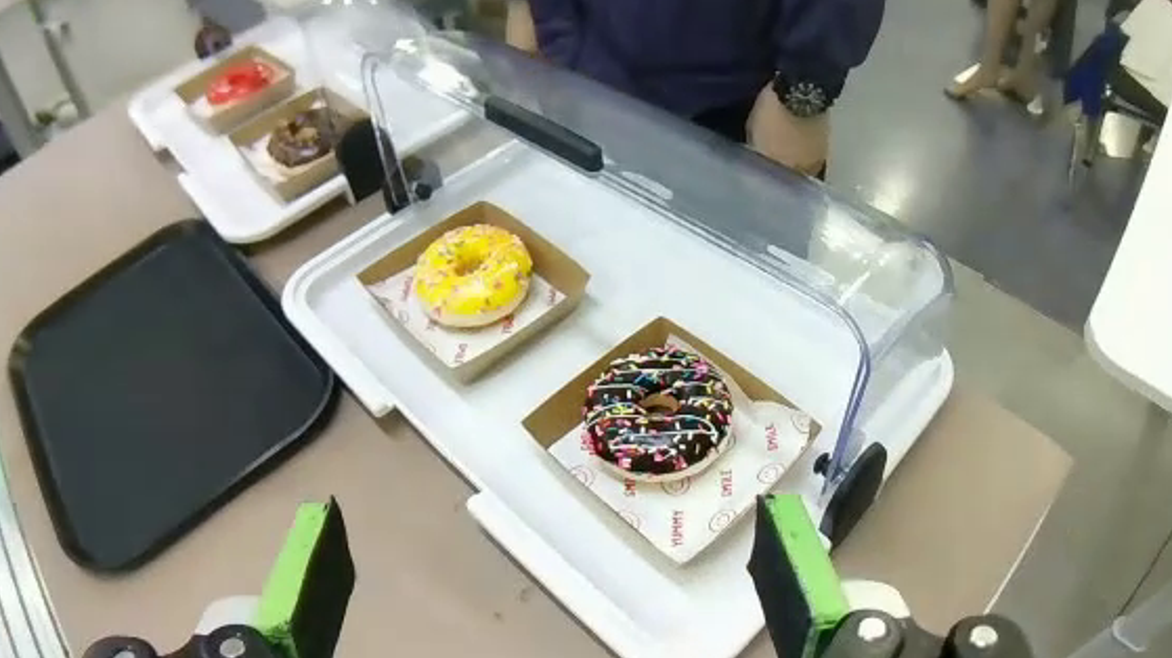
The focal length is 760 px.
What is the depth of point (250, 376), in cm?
55.7
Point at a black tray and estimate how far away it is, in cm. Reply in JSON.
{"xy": [166, 384], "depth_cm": 55.5}
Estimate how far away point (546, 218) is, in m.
0.66
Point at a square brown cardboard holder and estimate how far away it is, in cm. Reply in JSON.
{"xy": [552, 265], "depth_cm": 58.8}
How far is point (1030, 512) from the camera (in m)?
0.42
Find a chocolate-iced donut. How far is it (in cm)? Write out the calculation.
Pixel: (661, 405)
Edge pixels: (587, 435), (730, 396)
Size in the image = √((730 − 587)² + (435 − 396)²) = 148 px
True size ≈ 9.3 cm
Depth = focal length × true size / size in the image = 760 × 9.3 / 148 = 47.8 cm
